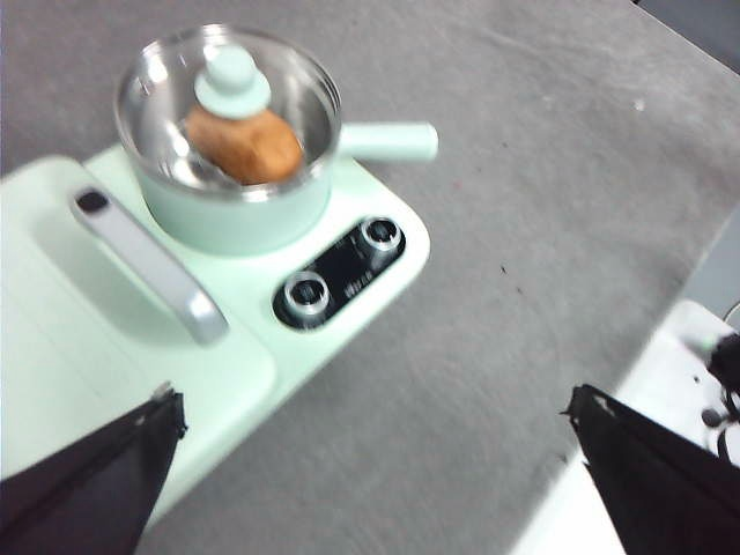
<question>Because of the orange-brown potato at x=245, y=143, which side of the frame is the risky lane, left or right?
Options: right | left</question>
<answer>left</answer>
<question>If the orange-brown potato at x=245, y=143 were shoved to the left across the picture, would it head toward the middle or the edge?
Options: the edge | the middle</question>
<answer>the edge</answer>
